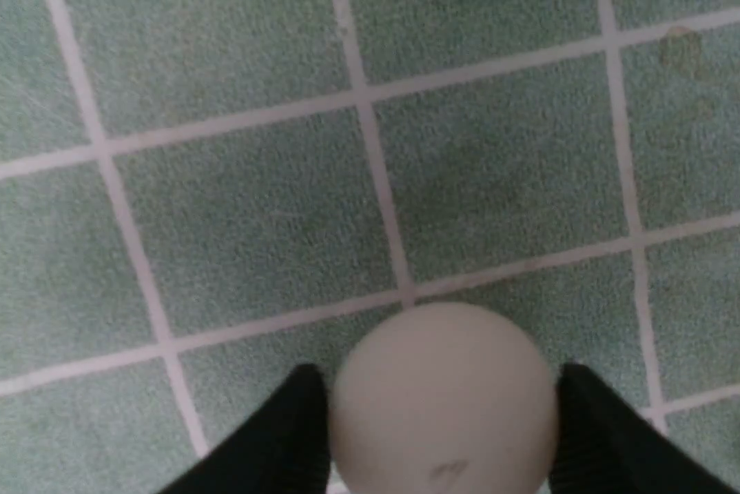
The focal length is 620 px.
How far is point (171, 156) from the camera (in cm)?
11.6
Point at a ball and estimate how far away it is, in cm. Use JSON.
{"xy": [444, 425], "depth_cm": 9.2}
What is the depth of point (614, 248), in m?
0.128
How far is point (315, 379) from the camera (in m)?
0.108
